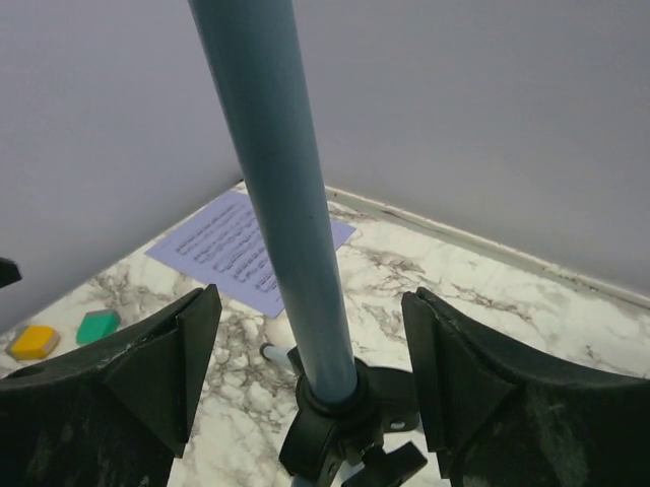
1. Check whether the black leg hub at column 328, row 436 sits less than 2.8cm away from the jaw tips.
no
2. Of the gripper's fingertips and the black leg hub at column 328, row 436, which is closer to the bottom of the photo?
the black leg hub at column 328, row 436
